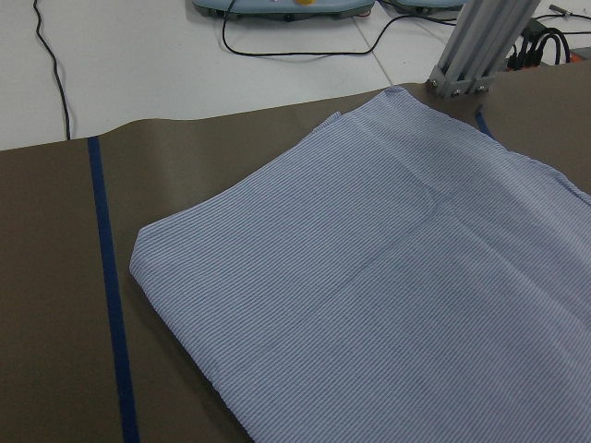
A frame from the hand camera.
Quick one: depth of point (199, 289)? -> 33.6 cm.
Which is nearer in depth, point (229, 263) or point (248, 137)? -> Point (229, 263).
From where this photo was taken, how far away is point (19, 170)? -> 38.1 cm.
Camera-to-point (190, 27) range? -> 66.5 cm.
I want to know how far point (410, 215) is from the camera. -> 40.2 cm.
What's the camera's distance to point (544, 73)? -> 53.2 cm.
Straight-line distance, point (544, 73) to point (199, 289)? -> 49.3 cm.
